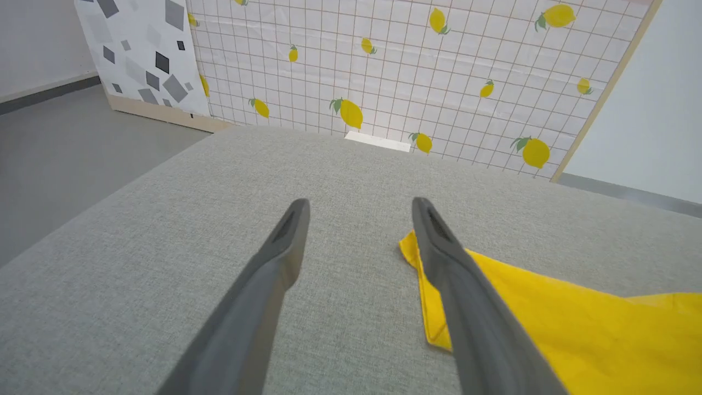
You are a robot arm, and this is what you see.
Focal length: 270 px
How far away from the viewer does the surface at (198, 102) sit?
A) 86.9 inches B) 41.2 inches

B

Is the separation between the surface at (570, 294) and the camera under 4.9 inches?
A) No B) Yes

A

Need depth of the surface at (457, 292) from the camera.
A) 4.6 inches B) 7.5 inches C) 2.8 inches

C

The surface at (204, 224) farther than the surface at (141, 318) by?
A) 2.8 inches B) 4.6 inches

A

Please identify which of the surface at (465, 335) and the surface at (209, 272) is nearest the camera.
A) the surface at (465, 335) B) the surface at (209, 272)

A

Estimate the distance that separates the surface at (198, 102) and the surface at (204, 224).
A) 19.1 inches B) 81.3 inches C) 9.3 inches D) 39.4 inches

D

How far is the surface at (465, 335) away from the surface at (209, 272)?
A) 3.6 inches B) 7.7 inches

B

